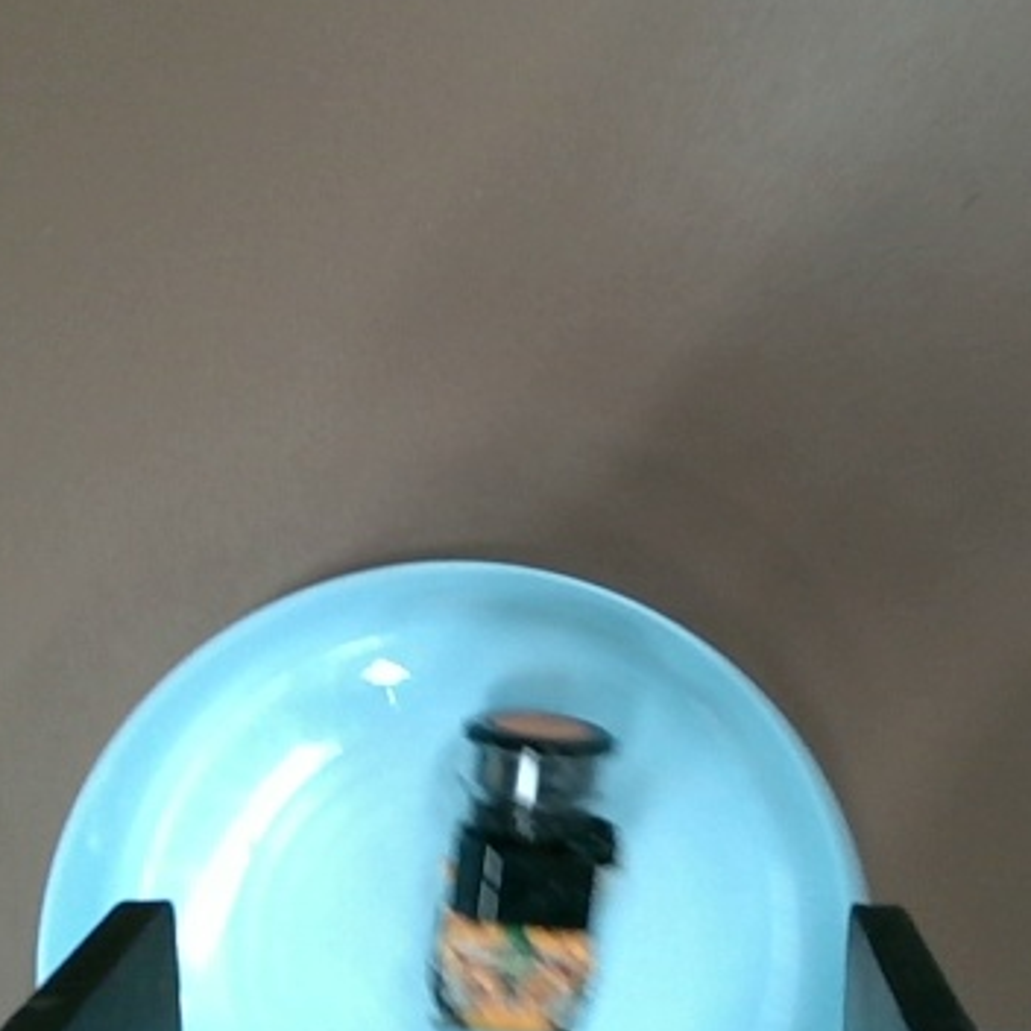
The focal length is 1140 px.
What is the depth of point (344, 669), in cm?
26.4
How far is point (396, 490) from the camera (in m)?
0.275
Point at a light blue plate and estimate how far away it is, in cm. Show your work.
Pixel: (279, 792)
Endpoints: (48, 896), (856, 896)
Size in pixels = 856 − 48 = 808 px
Real size ≈ 18.4 cm
Depth = focal length × real size / size in pixels = 1140 × 18.4 / 808 = 26.0 cm
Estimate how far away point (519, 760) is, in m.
0.248
